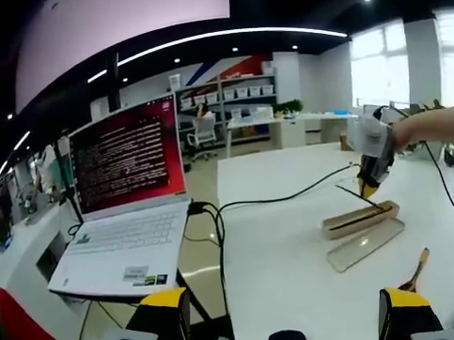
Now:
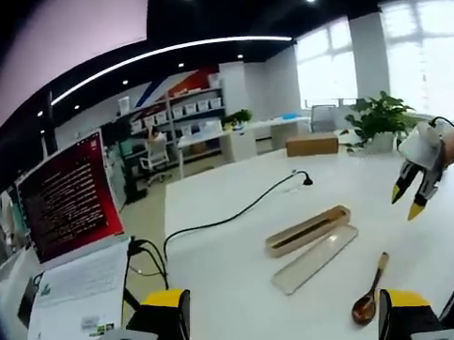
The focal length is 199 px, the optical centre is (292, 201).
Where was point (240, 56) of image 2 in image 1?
[294, 47]
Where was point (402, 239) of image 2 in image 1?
[443, 240]
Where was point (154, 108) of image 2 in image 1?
[205, 88]
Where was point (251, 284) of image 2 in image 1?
[305, 258]
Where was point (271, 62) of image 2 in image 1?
[325, 56]
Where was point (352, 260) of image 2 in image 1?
[398, 250]
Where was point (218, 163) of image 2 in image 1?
[266, 148]
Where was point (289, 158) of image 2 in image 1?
[341, 151]
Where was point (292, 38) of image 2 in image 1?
[348, 35]
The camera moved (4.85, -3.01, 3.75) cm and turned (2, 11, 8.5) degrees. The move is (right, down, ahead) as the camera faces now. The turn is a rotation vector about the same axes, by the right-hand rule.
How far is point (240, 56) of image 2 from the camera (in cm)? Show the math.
Match in image 1: (294, 47)
Lens distortion: too large to triangulate
Estimated depth ≈ 450.5 cm
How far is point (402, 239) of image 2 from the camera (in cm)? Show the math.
Match in image 1: (443, 240)
Lens distortion: too large to triangulate
Estimated depth ≈ 42.1 cm
